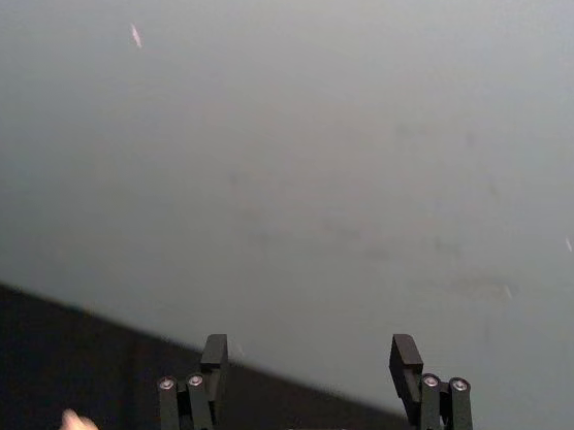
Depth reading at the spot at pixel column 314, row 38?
Around 14 in.
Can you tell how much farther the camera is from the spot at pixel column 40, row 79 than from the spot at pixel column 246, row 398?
Around 4 in.
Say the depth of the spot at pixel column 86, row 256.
Around 21 in.
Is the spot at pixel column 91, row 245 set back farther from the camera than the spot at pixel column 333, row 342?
Yes.
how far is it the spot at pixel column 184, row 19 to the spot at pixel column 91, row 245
Around 12 in.
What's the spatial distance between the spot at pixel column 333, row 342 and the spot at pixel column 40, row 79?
Around 19 in.
